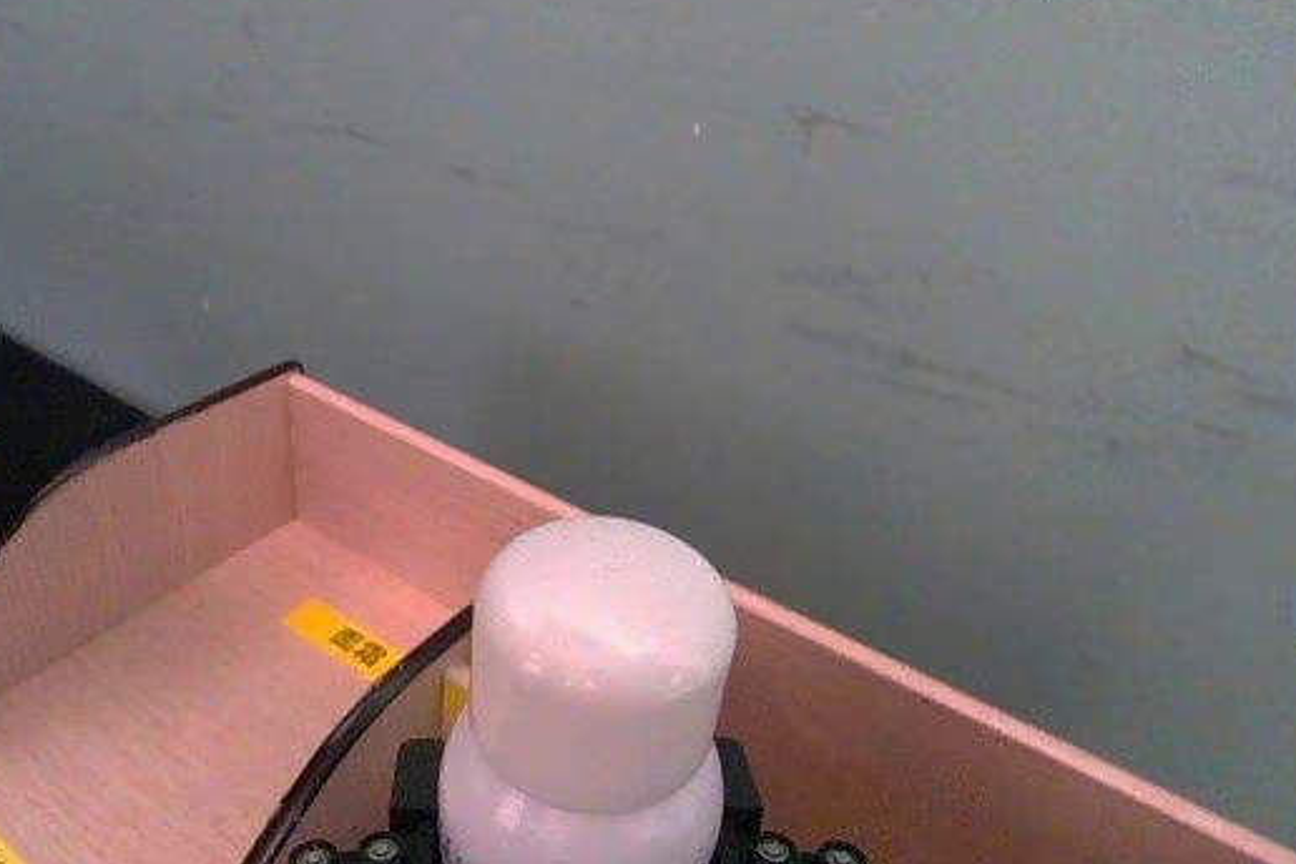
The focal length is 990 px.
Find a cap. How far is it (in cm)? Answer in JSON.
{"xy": [606, 621], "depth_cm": 12.0}
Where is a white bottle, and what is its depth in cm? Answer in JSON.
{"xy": [583, 802], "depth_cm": 12.6}
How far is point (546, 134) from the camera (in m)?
0.32
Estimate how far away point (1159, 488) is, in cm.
25.8
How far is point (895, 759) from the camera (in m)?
0.22
